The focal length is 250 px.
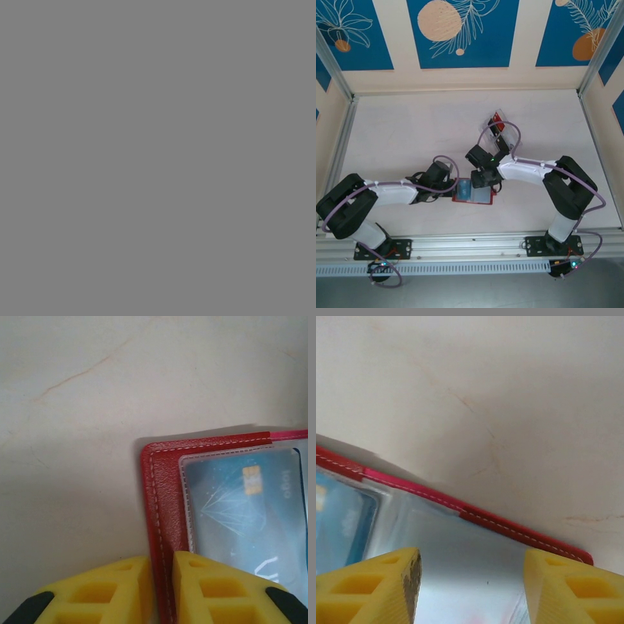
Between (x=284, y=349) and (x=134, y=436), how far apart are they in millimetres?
88

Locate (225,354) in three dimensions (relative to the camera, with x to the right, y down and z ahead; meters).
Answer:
(0.030, -0.048, 0.105)

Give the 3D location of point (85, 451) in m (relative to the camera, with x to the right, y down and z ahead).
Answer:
(-0.022, -0.006, 0.083)

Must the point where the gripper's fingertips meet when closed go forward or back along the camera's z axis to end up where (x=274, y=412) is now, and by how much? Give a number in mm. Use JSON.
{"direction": "forward", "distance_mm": 23}

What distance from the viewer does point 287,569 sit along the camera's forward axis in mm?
110

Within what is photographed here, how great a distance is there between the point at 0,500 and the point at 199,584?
0.201 ft

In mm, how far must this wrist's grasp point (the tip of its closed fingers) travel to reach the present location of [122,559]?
14

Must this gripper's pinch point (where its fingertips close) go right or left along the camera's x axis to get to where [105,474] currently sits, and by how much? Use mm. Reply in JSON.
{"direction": "left", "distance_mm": 19}

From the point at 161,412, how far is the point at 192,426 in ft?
0.05

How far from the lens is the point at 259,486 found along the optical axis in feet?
0.34

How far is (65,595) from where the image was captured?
6.2 centimetres

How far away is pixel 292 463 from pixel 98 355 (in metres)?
0.09

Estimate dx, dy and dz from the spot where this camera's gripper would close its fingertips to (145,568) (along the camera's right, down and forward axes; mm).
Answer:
(-5, -3, -12)

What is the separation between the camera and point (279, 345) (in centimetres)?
11.8

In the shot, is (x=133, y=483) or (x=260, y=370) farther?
(x=260, y=370)

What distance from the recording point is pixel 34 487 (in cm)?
7.7

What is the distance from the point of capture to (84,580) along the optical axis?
0.07 meters

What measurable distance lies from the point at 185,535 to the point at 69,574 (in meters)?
0.04

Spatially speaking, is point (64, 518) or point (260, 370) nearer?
point (64, 518)

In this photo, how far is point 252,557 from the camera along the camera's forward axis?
0.10 metres

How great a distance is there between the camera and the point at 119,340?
3.45 inches

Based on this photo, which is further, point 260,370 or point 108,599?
point 260,370

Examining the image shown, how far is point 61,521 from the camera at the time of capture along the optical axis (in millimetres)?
80

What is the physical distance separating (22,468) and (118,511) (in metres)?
0.03

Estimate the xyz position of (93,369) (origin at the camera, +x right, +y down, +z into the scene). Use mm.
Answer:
(-20, -34, 84)
